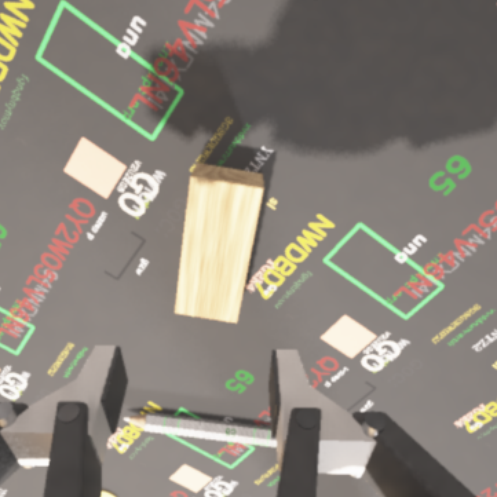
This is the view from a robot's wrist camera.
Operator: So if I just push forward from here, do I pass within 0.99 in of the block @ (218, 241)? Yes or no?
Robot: yes
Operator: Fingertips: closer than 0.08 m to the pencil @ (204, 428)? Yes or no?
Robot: no
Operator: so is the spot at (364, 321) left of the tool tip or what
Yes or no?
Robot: no
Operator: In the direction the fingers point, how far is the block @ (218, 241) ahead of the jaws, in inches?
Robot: 3 in.
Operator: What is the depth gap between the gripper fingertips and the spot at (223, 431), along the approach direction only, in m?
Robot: Close to 0.05 m.
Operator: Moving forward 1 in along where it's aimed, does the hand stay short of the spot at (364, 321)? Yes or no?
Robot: yes
